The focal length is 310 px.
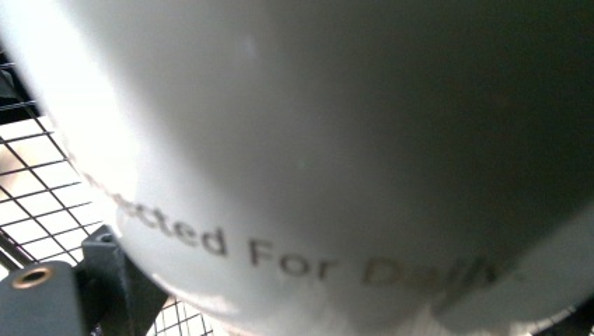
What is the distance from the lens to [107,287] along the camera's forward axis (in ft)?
0.230
